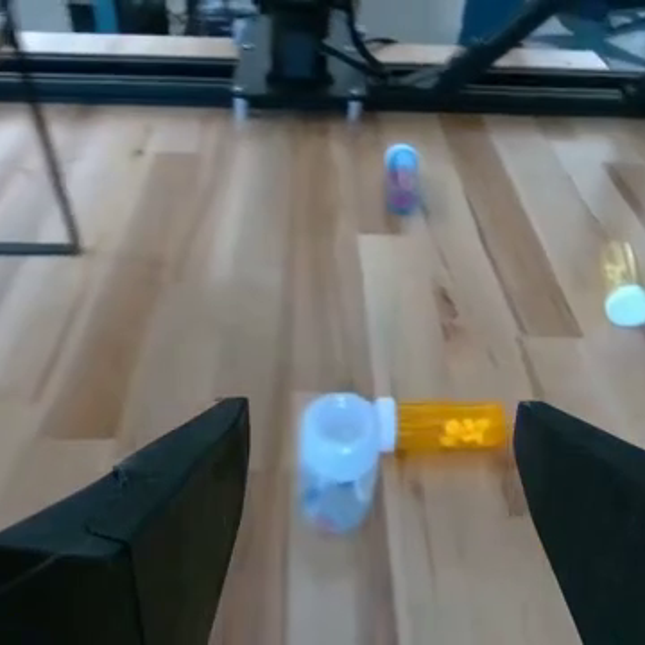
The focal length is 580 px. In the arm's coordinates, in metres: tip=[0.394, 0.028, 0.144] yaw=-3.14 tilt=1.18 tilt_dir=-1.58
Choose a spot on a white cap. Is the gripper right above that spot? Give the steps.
White cap: at (629, 305)
Going straight down, the gripper lands: below the picture
Offset right in the picture ~ 0.172 m
Offset up in the picture ~ 0.206 m
Picture right, in the arm's axes = (cos(yaw), sin(yaw)) = (cos(-3.14), sin(-3.14)) = (-1.000, -0.002)
Picture up, in the arm's axes = (-sin(yaw), cos(yaw)) = (0.002, -1.000)
Move = offset right * picture right + offset up * picture up = 0.172 * (-1.000, -0.002) + 0.206 * (0.002, -1.000) = (-0.172, -0.206) m
Target = tip + move = (0.394, 0.028) + (-0.172, -0.206) = (0.222, -0.178) m
Distance to move = sqrt((-0.172)**2 + (-0.206)**2) = 0.268 m
Lined up (within 0.02 m)? 0.268 >= 0.02, so no
